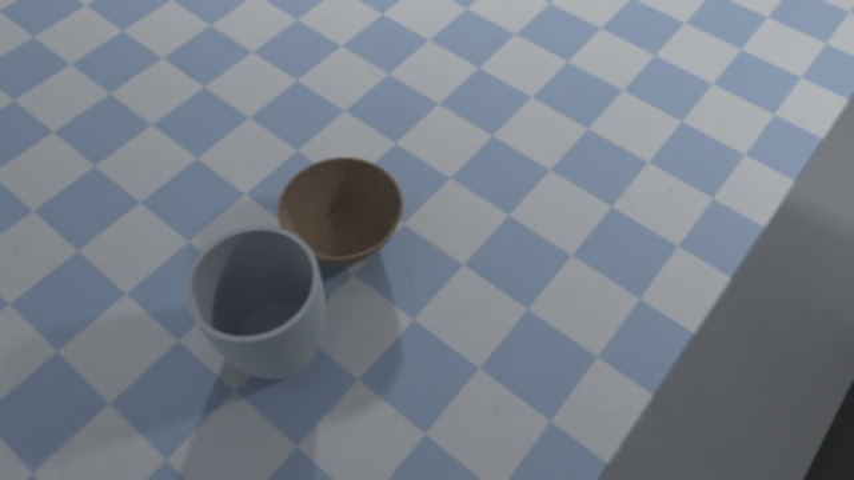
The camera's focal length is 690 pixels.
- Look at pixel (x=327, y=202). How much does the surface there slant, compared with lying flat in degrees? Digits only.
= 60
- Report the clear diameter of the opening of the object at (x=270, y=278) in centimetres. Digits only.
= 7.0
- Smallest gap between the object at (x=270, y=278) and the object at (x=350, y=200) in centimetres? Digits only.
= 0.9
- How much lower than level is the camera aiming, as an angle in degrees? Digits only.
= 57
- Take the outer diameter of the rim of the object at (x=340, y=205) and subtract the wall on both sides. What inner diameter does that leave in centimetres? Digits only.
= 8.2
